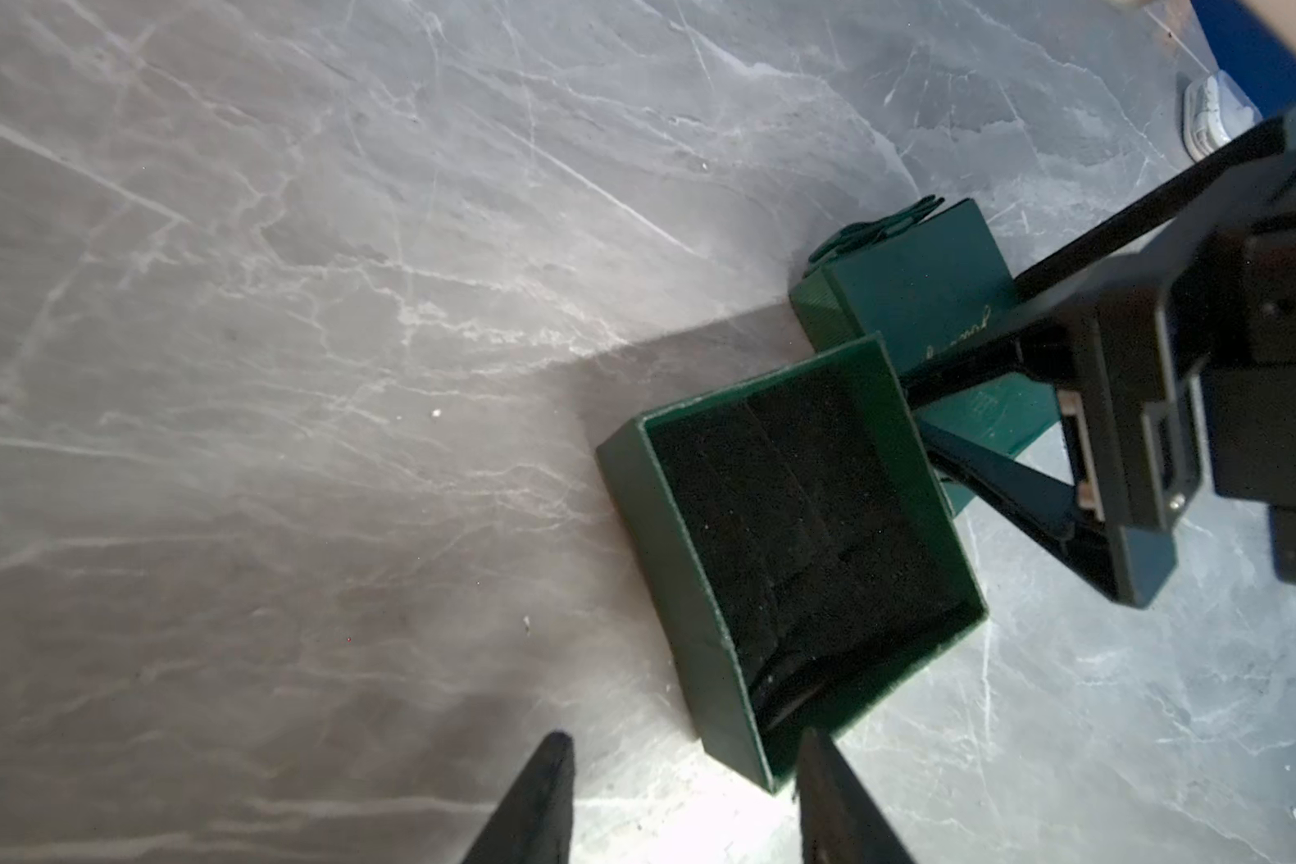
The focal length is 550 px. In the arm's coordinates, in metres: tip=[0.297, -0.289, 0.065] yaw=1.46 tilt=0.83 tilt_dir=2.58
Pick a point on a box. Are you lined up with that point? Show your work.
Box: at (775, 492)
Spot straight below the gripper: (605, 710)
Offset right in the image ~ 0.041 m
Offset up in the image ~ 0.052 m
Image right, in the arm's axes = (cos(yaw), sin(yaw)) = (cos(1.46), sin(1.46)) = (0.111, 0.994)
Image up, in the arm's axes = (-sin(yaw), cos(yaw)) = (-0.994, 0.111)
Move = offset right * image right + offset up * image up = 0.041 * (0.111, 0.994) + 0.052 * (-0.994, 0.111) = (-0.047, 0.047) m
Goal = tip + move = (0.297, -0.289) + (-0.047, 0.047) = (0.250, -0.242) m
Distance to move = sqrt((-0.047)**2 + 0.047**2) = 0.066 m
Lined up (within 0.02 m)? 0.066 >= 0.02, so no
